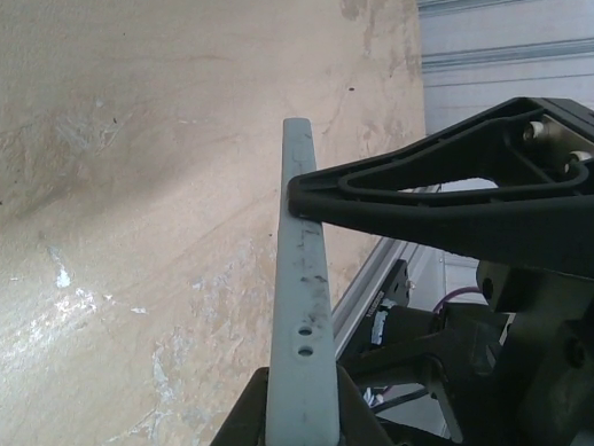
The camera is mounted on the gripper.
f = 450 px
In the comparison between the point at (412,72) and the point at (516,194), the closer to the camera is the point at (516,194).
In the comparison between the point at (289,187) and the point at (326,45), the closer to the camera is the point at (289,187).
In the comparison between the point at (37,110) and the point at (200,424), the closer to the camera is the point at (37,110).
In the real scene, the point at (412,72) and the point at (516,194) are separated by 19.3 in, point to point.
